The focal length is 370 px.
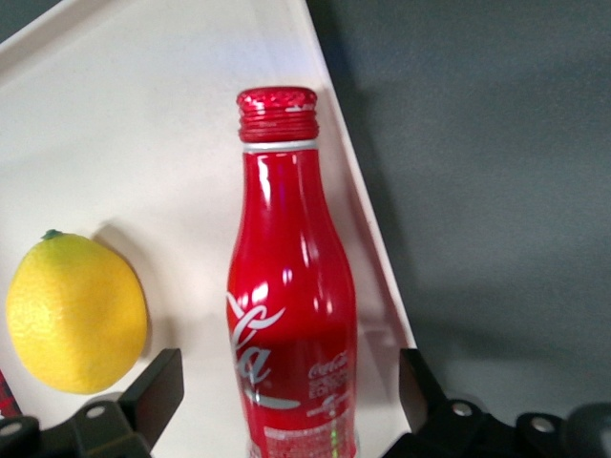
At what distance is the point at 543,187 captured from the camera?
14.3 centimetres

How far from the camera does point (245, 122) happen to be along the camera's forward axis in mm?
126

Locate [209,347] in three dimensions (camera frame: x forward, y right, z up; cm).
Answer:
(20.5, -5.6, -6.6)

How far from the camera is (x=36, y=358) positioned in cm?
16.7

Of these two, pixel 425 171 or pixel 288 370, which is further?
pixel 425 171

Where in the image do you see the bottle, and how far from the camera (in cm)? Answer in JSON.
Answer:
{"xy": [289, 287], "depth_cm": 12.7}

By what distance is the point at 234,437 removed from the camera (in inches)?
8.56

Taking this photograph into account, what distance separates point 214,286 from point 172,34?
123 mm

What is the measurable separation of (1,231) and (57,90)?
10.3 cm

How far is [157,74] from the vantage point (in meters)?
0.174

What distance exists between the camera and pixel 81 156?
0.198 m

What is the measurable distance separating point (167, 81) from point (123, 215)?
7.5 cm

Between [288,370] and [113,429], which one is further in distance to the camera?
[288,370]

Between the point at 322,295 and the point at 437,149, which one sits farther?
the point at 437,149

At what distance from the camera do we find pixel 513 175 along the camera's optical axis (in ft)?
0.475

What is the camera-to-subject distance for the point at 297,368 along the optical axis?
0.430 feet

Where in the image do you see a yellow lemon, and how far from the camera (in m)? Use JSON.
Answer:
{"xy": [77, 314], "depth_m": 0.165}

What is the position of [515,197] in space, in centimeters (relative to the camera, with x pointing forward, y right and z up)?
(14.6, 8.2, 1.3)

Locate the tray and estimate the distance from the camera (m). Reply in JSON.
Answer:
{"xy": [143, 123], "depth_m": 0.182}

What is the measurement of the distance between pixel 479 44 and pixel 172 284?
0.599 feet
